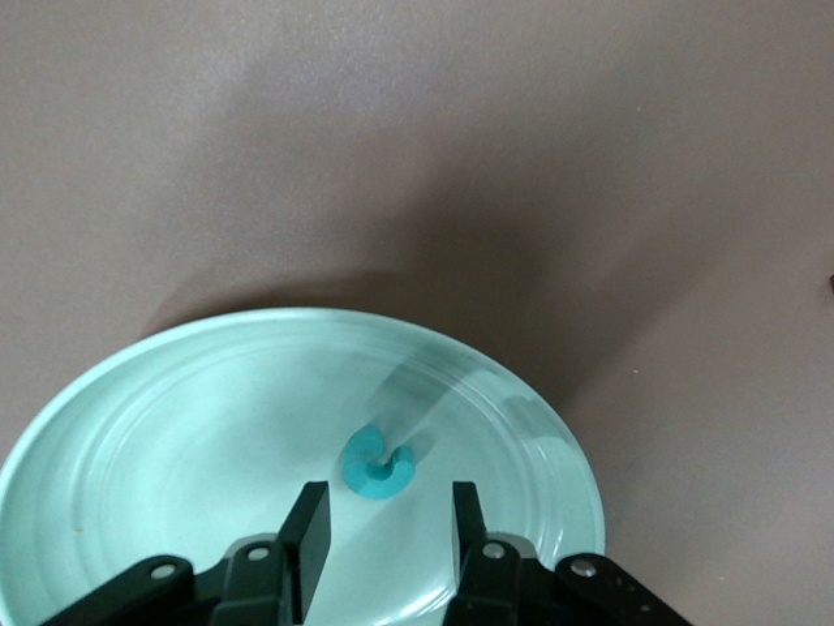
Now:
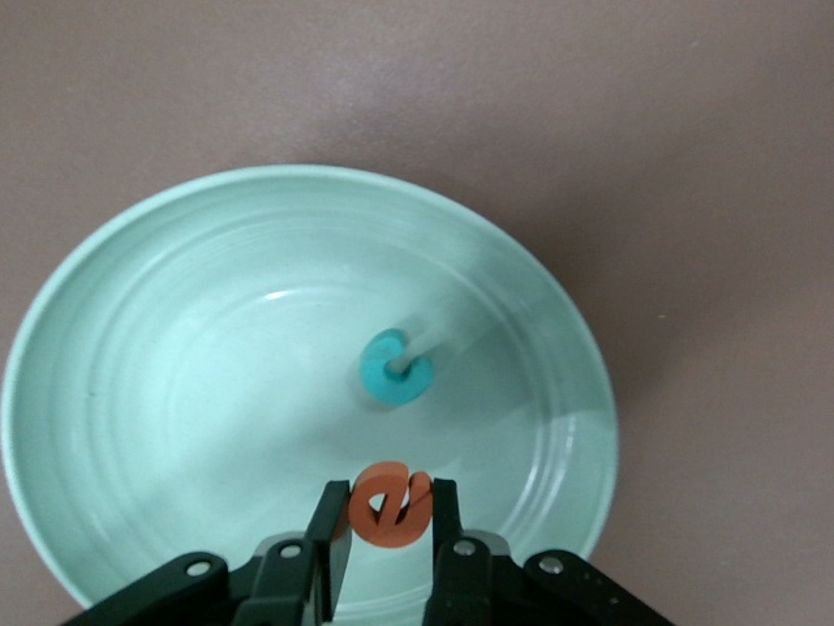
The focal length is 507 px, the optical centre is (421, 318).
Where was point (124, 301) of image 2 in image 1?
[95, 442]
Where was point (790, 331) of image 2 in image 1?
[763, 365]
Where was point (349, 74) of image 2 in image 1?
[285, 187]
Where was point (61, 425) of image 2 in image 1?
[53, 567]
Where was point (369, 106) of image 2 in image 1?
[311, 215]
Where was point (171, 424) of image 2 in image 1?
[164, 541]
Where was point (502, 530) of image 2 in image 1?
hidden
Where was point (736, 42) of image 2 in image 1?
[680, 99]
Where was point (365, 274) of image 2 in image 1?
[333, 381]
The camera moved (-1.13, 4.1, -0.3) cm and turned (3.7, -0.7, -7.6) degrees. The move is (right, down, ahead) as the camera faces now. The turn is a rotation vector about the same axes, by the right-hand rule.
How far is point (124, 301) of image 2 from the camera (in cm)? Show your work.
In image 1: (95, 442)
Lens distortion: small
With the camera's turn undone = (95, 442) rotated by (-3.7, 0.7, 7.6) degrees = (83, 432)
Parallax in y = 432 − 301 = 131 px
Pixels from centre = 432 − 318 = 114 px
Depth = (focal length × move down − pixels from centre × move ahead) ÷ parallax = (507 × 4.1 − 114 × (-0.3)) ÷ 131 = (2078.7 − (-34.2)) ÷ 131 = 2112.9 ÷ 131 = 16.1 cm
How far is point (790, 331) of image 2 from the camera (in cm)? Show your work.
In image 1: (763, 365)
Lens distortion: small
With the camera's turn undone = (763, 365) rotated by (-3.7, 0.7, 7.6) degrees = (764, 445)
Parallax in y = 445 − 331 = 114 px
Pixels from centre = 445 − 318 = 127 px
Depth = (focal length × move down − pixels from centre × move ahead) ÷ parallax = (507 × 4.1 − 127 × (-0.3)) ÷ 114 = (2078.7 − (-38.1)) ÷ 114 = 2116.8 ÷ 114 = 18.6 cm
